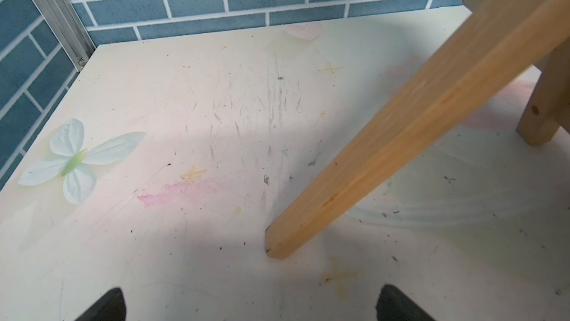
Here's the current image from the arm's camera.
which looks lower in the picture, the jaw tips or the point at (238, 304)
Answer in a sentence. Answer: The point at (238, 304) is lower in the picture.
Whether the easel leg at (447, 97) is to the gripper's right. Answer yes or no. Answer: Yes
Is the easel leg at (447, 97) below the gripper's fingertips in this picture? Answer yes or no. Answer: No.
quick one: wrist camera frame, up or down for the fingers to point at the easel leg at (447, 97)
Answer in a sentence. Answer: The answer is up.
